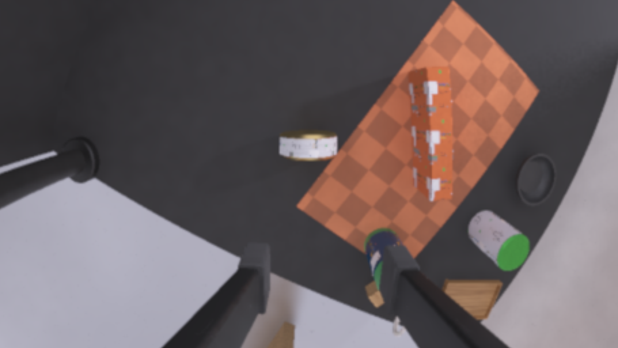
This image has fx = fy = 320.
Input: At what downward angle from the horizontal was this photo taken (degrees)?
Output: 77 deg
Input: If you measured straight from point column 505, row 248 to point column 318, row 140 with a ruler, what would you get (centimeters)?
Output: 33.7 centimetres
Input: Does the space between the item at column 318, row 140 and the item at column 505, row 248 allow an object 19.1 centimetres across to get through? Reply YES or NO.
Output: YES
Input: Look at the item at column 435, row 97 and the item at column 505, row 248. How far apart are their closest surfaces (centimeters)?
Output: 11.4 centimetres
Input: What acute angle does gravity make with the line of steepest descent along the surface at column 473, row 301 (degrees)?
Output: 90 deg
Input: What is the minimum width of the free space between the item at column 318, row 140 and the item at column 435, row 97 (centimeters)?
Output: 12.8 centimetres
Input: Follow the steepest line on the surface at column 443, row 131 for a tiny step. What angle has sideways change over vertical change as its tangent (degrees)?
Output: 90 deg
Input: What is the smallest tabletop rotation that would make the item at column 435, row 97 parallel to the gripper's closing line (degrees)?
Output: 83 deg
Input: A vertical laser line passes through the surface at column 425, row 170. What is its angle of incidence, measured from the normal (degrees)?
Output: 88 deg
